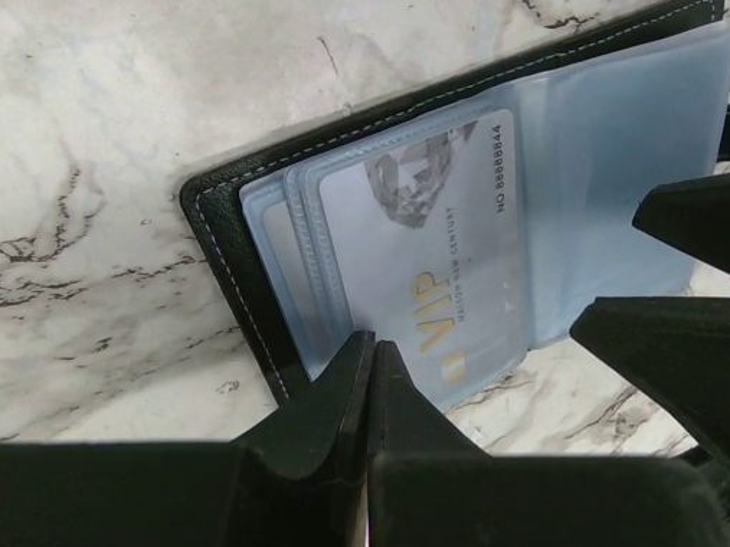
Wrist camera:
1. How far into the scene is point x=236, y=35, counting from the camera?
About 117 millimetres from the camera.
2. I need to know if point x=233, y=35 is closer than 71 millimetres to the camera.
No.
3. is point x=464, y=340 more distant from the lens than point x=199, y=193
Yes.
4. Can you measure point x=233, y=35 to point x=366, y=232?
Around 51 millimetres, point to point.
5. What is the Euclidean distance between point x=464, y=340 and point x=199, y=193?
Approximately 88 millimetres.
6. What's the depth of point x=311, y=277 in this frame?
It's about 138 millimetres away.
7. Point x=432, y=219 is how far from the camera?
About 144 millimetres from the camera.
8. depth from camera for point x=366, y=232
137 millimetres, roughly.
